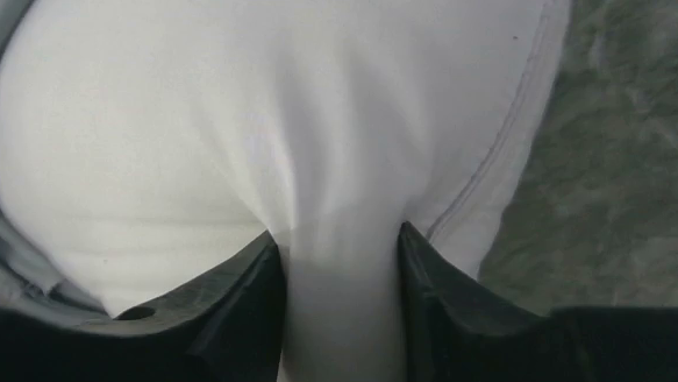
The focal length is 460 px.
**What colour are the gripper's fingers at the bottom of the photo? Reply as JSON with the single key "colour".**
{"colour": "black"}

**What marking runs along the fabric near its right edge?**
A stitched seam line

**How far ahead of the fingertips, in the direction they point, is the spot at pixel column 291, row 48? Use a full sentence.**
Projected onto the approach axis, the distance from the fingertips to the spot at pixel column 291, row 48 comes to 60 mm.

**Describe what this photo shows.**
A close-up view looks past two dark gripper fingers at a large piece of white fabric, which is bunched up between them. A mottled grey-green surface is visible on the right, and some grey material shows along the left edge.

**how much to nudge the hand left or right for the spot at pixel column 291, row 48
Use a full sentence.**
The sideways correction needed to align the end effector with the spot at pixel column 291, row 48 is 20 mm left.

